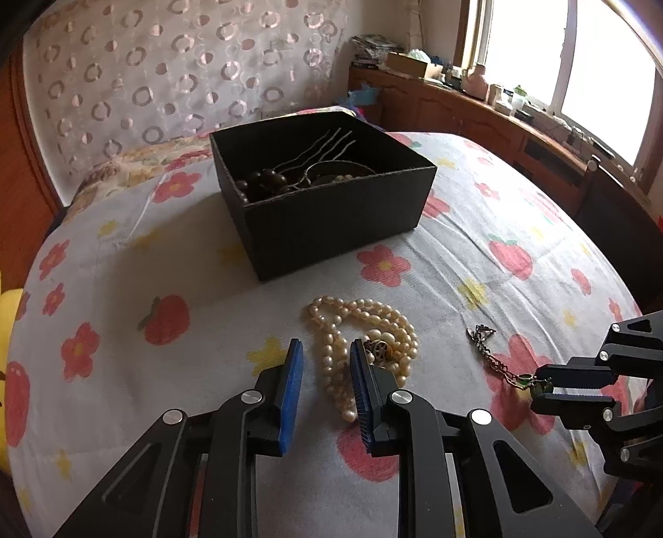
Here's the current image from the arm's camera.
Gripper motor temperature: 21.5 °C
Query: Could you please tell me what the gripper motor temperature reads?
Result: It reads 21.5 °C.
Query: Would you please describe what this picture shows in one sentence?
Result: Black gripper jaws reach over a white cloth printed with flowers and strawberries, on which lie a pearl necklace, a small chain and an open black box of jewellery, with a wooden counter and a bright window behind.
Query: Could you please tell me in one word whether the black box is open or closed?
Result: Open
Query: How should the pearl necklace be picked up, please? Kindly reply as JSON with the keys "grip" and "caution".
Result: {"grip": "pinch a few strands gently and lift slowly", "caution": "avoid pulling hard, as the string could snap or tangle"}
Query: Relative to the camera, is the black box at (329, 205) farther off than the point at (509, 132)? True or false?
Result: false
Query: Work out how far the point at (483, 344) is from the camera's viewpoint. Report lengths in centimeters.
Result: 13.3 cm
